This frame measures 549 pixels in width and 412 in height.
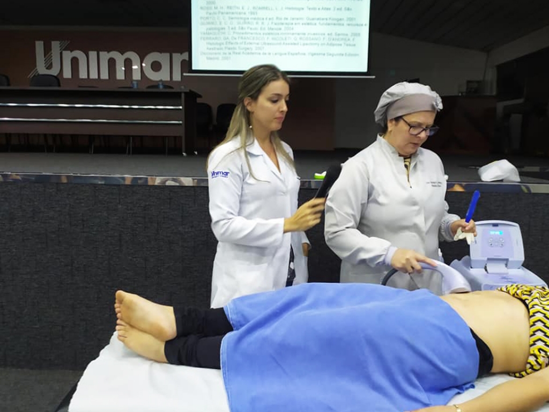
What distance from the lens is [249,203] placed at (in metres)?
1.59

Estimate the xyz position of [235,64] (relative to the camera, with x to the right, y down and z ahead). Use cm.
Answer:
(-40, -143, 470)

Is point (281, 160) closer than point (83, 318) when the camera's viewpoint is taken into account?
Yes

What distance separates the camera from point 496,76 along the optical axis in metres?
8.59

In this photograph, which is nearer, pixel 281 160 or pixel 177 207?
pixel 281 160

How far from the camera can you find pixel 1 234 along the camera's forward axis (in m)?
2.20

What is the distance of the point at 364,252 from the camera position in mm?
1465

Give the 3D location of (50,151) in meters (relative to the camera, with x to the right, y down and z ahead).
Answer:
(-3.20, -0.78, 6.62)

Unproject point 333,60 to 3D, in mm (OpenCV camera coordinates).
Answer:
(588, -1459, 4641)

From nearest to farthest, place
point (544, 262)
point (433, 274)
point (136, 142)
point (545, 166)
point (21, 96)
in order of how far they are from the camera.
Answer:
1. point (433, 274)
2. point (544, 262)
3. point (545, 166)
4. point (21, 96)
5. point (136, 142)

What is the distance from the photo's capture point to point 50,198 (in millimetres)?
2180

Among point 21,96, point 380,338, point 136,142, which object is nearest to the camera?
point 380,338

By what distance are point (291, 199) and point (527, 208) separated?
118 centimetres

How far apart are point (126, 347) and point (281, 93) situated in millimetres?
919

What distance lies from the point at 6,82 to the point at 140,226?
5.49 meters

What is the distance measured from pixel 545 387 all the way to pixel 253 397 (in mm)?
657

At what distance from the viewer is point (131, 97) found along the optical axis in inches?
209

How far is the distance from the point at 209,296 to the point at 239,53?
3106mm

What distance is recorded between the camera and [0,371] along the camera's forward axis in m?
2.26

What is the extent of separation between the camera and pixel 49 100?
5.39 metres

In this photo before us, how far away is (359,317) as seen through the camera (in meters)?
1.11

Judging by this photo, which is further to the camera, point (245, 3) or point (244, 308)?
point (245, 3)

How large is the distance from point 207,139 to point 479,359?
6.66 m
